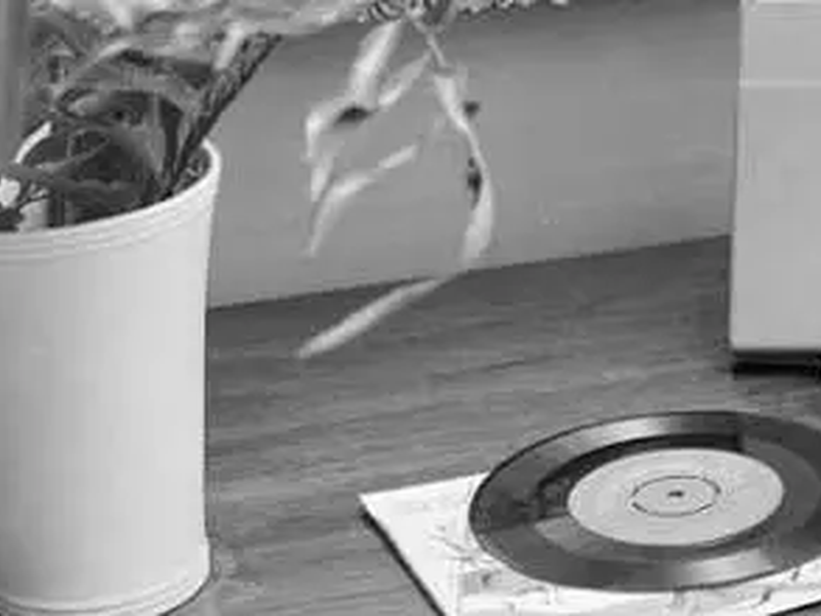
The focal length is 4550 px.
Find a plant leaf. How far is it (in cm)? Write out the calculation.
Position in the image: (472, 169)
Endpoints: (452, 71), (483, 256)
Size in pixels = √((483 − 452)² + (256 − 71)²) = 188 px
Physical size ≈ 7.9 cm
Depth = focal length × physical size / size in pixels = 4550 × 7.9 / 188 = 191.2 cm
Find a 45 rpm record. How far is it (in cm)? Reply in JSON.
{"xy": [668, 502], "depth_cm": 215.9}
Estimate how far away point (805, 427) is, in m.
2.257
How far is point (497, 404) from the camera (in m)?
2.312
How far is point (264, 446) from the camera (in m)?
2.267
